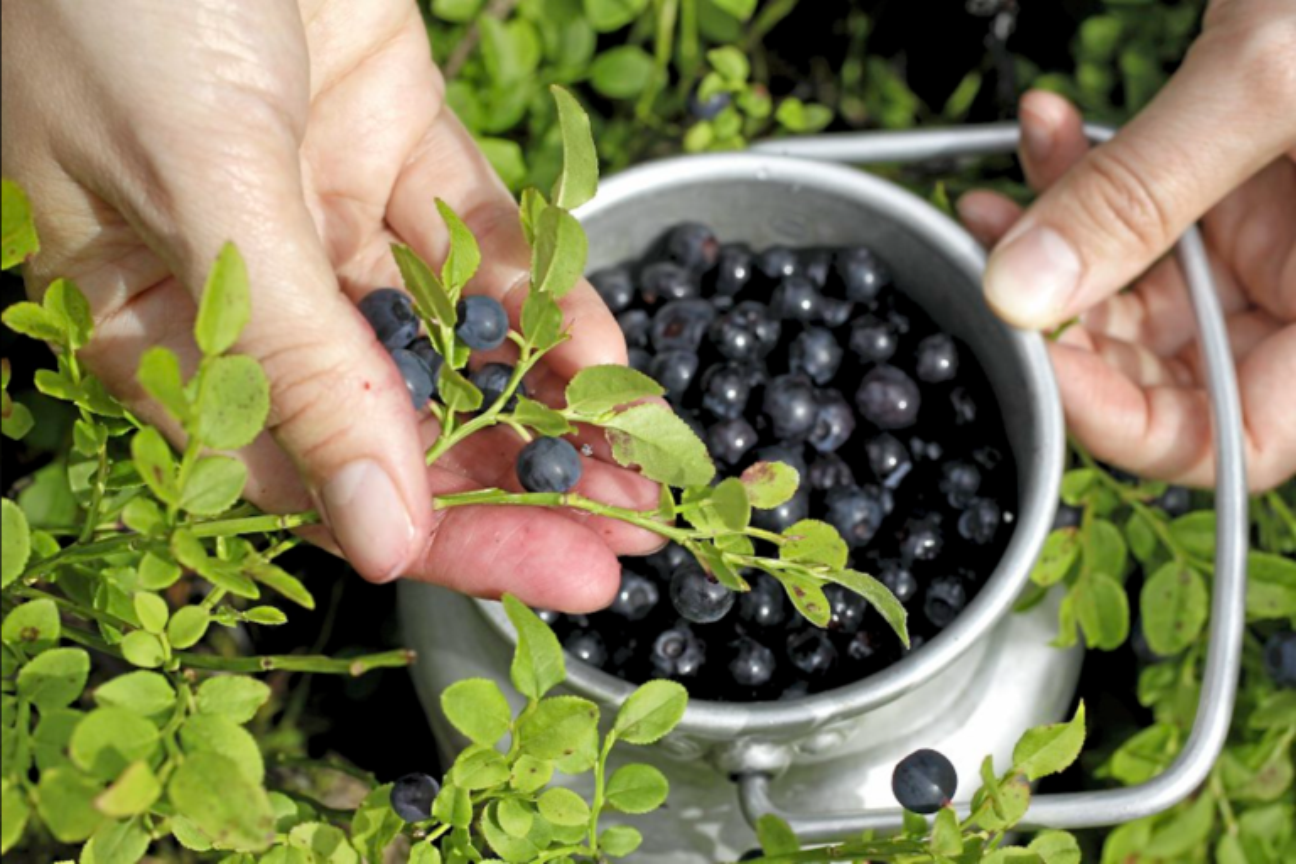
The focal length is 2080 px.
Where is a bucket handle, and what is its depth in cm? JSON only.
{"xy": [1225, 523], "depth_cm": 38.8}
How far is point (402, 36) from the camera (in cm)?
39.6
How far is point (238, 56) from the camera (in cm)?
32.1
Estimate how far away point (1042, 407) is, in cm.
38.5
